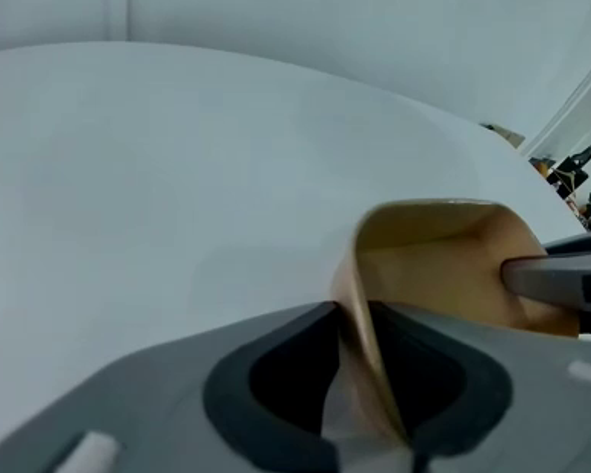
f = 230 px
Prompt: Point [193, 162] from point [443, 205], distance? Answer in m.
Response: 0.176

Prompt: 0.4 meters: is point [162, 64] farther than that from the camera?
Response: No.

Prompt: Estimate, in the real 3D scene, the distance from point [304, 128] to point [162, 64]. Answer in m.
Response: 0.195

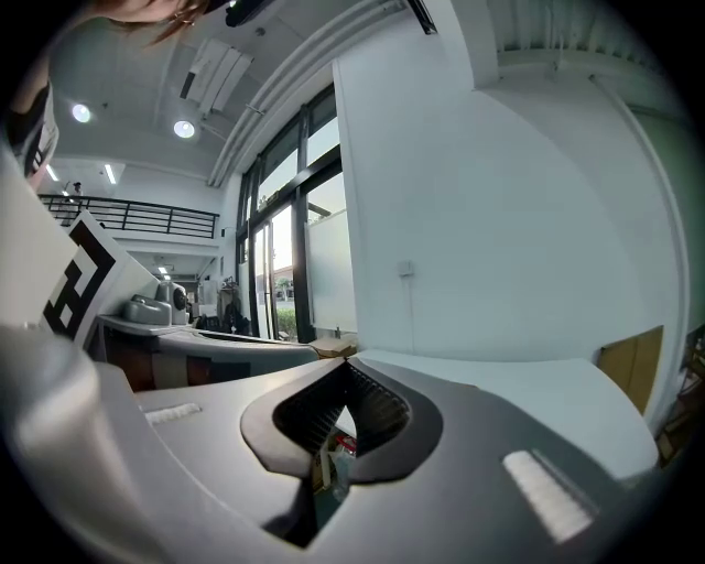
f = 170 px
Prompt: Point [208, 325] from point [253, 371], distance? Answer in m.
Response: 4.603

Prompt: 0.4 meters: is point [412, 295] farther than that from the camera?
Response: Yes.

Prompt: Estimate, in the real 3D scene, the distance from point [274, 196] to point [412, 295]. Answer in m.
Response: 2.565

